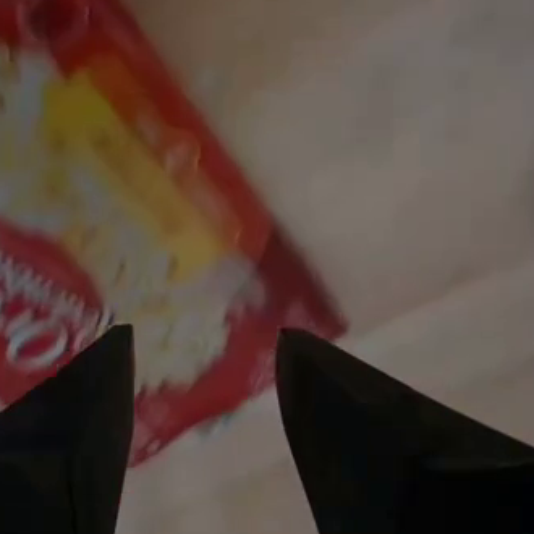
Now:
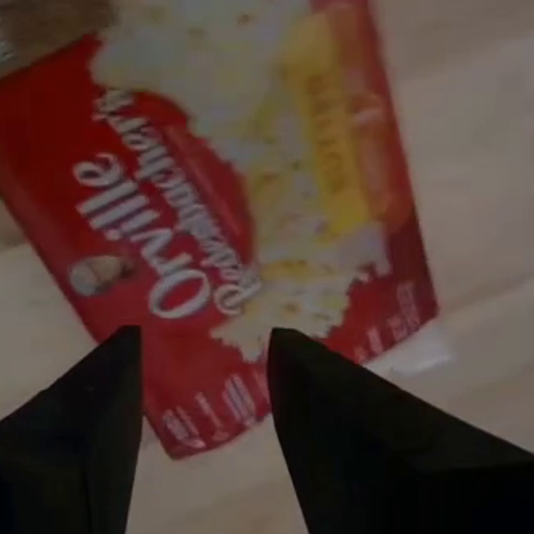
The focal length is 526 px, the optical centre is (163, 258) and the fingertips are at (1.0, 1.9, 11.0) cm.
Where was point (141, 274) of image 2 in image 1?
out of view
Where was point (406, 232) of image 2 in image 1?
[274, 257]
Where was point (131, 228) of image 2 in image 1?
out of view
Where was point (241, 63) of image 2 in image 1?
[11, 141]
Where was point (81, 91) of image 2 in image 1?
out of view
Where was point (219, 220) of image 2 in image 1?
[50, 278]
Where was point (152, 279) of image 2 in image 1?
[3, 336]
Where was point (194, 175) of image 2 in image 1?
[6, 244]
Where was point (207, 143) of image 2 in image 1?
[7, 215]
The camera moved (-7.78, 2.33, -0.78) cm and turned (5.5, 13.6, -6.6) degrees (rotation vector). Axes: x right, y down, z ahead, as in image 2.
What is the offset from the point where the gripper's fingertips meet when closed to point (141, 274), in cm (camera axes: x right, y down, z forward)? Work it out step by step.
In image 1: out of view, so can't triangulate
Depth by eye: about 13.7 cm
Right of the camera = (x - centre x) * depth / focal length = (141 - 163) * 13.7 / 526 = -0.6 cm
Down from the camera = (y - centre y) * depth / focal length = (274 - 258) * 13.7 / 526 = 0.4 cm
Offset = (right, down, depth) - fingertips = (-0.6, 0.4, 13.7) - (1.0, 1.9, 11.0) = (-1.6, -1.5, 2.7) cm
Between the fingers? no
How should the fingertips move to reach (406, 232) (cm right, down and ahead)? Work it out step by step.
In image 1: (274, 257)
Lens distortion: small
Without the rotation = (274, 257) rotated by (-5.5, -13.6, 6.6) degrees = (144, 313)
Shift in x = 144 - 406 = -262 px
Pixels from centre = 144 - 163 = -19 px
Depth = (focal length * move right - pixels from centre * move ahead) / shift = (526 * (-7.78) - (-19) * (-0.78)) / (-262) = (-4092.28 - 14.82) / (-262) = -4107.1 / (-262) = 15.7 cm
Right of the camera = (x - centre x) * depth / focal length = (406 - 163) * 15.7 / 526 = 7.3 cm
Down from the camera = (y - centre y) * depth / focal length = (232 - 258) * 15.7 / 526 = -0.8 cm
Offset = (right, down, depth) - fingertips = (7.3, -0.8, 15.7) - (1.0, 1.9, 11.0) = (6.3, -2.7, 4.7) cm
Between the fingers? no
